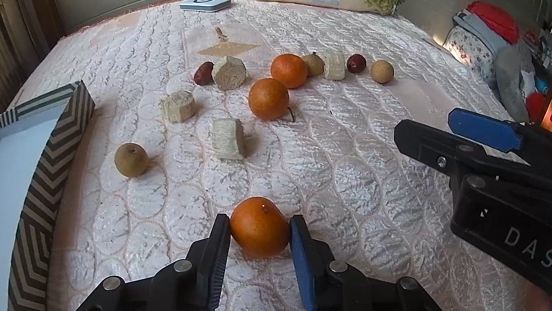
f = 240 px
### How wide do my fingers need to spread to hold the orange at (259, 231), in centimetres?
2.5 centimetres

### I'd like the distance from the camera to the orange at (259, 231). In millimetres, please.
105 millimetres

